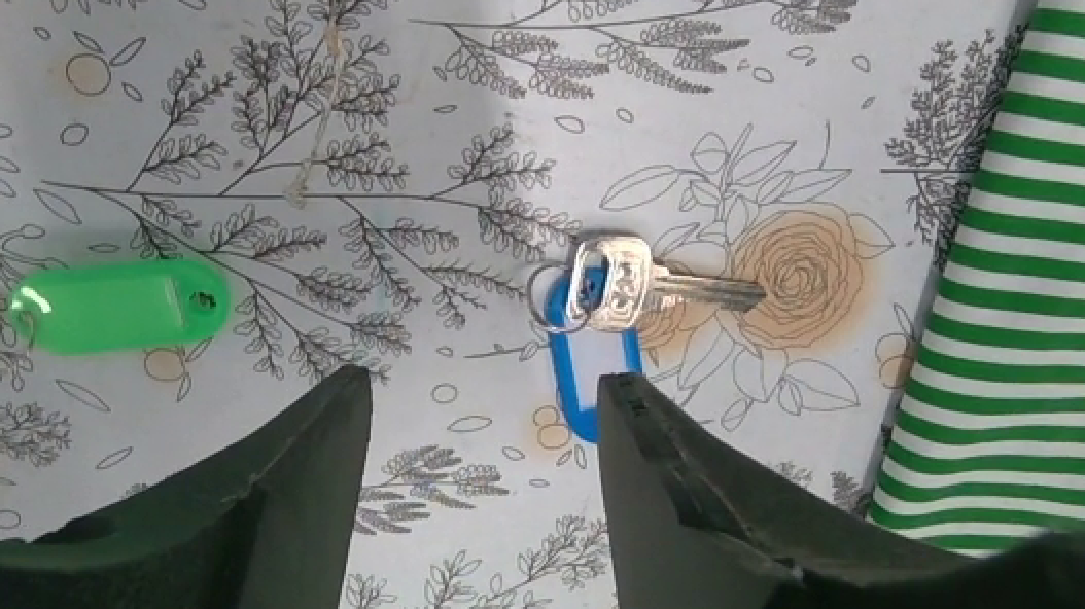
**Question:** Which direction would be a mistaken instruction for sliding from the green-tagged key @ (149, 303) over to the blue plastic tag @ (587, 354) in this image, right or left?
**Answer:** left

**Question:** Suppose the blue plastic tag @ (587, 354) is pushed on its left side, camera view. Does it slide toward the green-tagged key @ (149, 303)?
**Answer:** no

